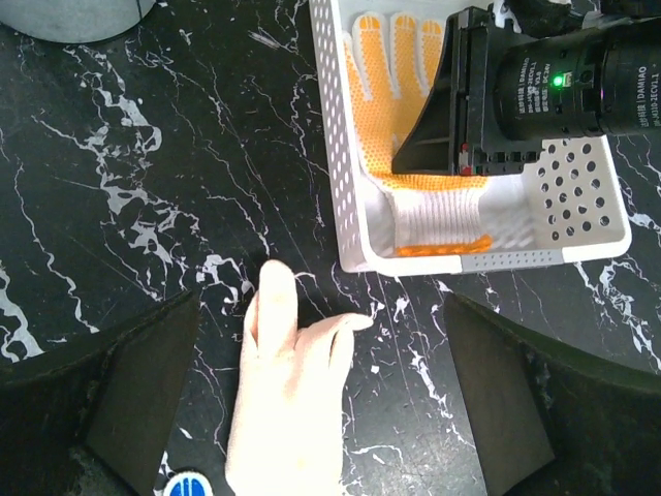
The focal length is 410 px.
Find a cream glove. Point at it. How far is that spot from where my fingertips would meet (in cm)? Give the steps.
Where the fingertips would meet: at (320, 302), depth ≈ 14.9 cm
Cream glove: at (285, 436), depth ≈ 26.5 cm
Ahead = object depth - fingertip depth = 26.5 - 14.9 = 11.6 cm
Right of the fingertips ≈ -2.4 cm
Down from the fingertips ≈ 10.3 cm
Total distance = √(ahead² + right² + down²) = √(11.6² + (-2.4)² + 10.3²) = 15.7 cm
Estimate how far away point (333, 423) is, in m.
0.28
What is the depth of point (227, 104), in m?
0.33
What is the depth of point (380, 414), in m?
0.31
